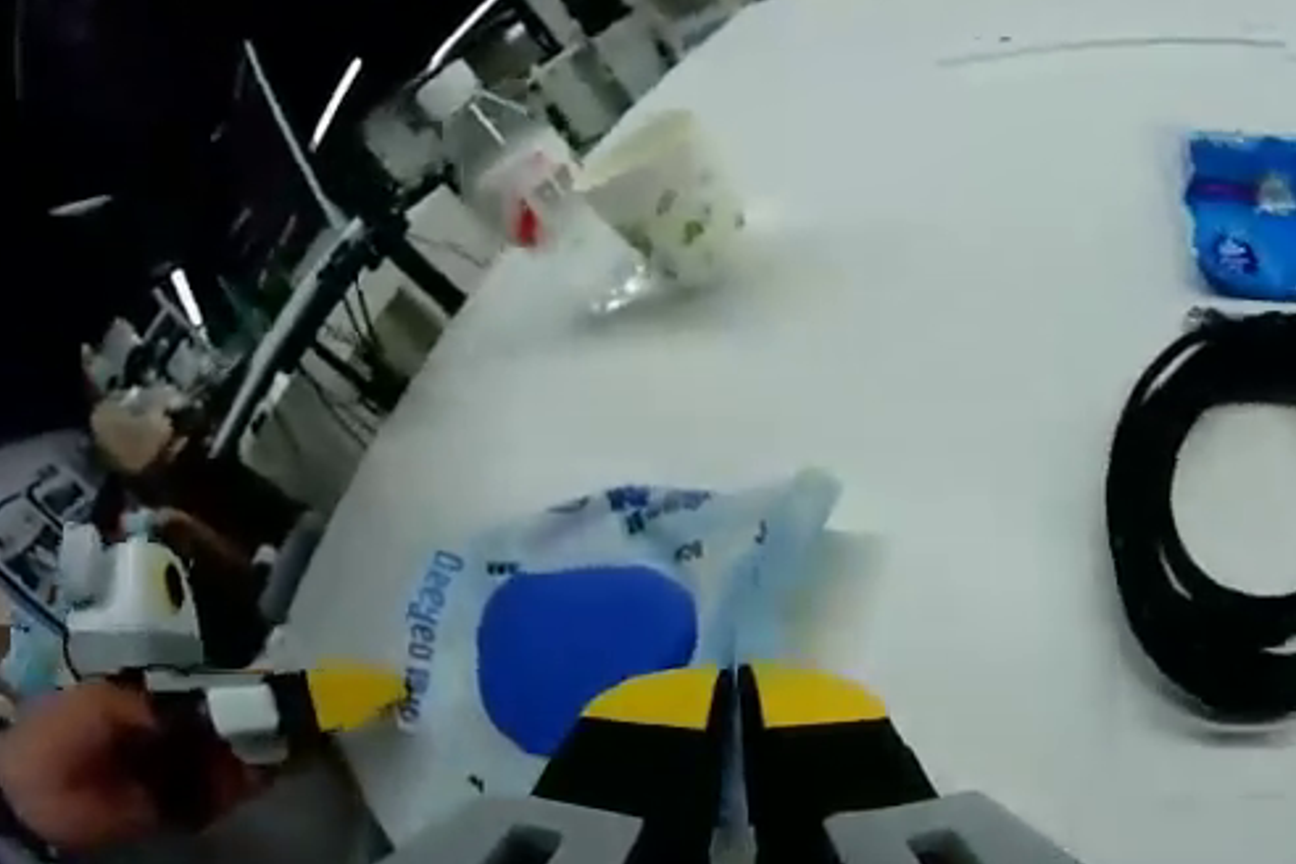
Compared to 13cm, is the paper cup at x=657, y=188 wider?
no
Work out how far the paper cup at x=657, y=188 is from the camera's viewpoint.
244mm
